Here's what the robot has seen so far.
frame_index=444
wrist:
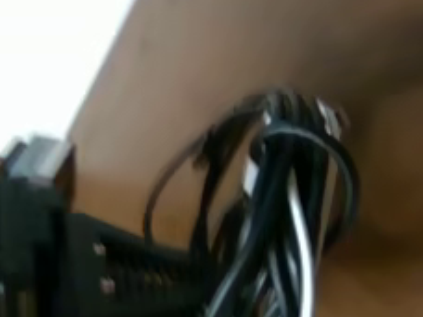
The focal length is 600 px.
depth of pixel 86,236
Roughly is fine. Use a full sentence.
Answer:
The estimated depth of pixel 86,236 from the camera is 9 inches.
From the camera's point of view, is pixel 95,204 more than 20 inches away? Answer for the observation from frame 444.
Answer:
Yes
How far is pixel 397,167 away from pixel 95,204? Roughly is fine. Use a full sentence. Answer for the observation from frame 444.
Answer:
Measured point to point, pixel 397,167 and pixel 95,204 are 20 inches apart.
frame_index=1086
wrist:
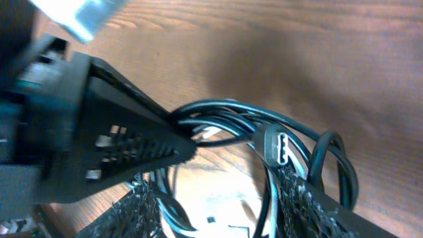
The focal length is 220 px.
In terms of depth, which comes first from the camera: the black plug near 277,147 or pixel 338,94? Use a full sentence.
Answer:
In the comparison between the black plug near 277,147 and pixel 338,94, the closer to the camera is the black plug near 277,147.
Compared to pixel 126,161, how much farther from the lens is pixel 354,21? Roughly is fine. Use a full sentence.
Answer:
Subtracting the depth of pixel 126,161 from that of pixel 354,21 gives 4 inches.
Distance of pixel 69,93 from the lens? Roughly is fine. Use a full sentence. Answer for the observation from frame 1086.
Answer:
The distance from the camera to pixel 69,93 comes out to 3 inches.
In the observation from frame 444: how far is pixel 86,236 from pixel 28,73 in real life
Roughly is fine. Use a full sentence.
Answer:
Pixel 28,73 and pixel 86,236 are 28 inches apart.
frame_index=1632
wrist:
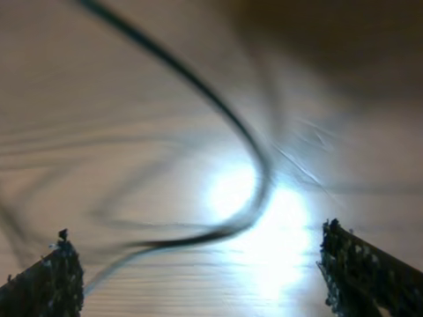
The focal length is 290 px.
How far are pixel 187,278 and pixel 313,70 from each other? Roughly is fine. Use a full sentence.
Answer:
The Euclidean distance from pixel 187,278 to pixel 313,70 measures 6 inches.
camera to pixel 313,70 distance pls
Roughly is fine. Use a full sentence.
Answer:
The distance from the camera to pixel 313,70 comes out to 6 inches.
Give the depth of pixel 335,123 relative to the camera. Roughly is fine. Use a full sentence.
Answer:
From the viewpoint of this photo, pixel 335,123 is 6 inches away.
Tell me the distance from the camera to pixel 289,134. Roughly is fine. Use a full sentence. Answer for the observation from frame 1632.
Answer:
The camera sees pixel 289,134 at a depth of 6 inches.
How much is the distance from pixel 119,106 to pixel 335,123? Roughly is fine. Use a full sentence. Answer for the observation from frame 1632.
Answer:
As the crow flies, pixel 119,106 to pixel 335,123 is 5 inches.
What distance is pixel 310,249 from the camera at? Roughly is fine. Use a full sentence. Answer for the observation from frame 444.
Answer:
The distance between the lens and pixel 310,249 is 7 inches.
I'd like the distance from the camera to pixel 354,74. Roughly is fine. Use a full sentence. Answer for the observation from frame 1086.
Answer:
Pixel 354,74 has a depth from the camera of 8 inches.
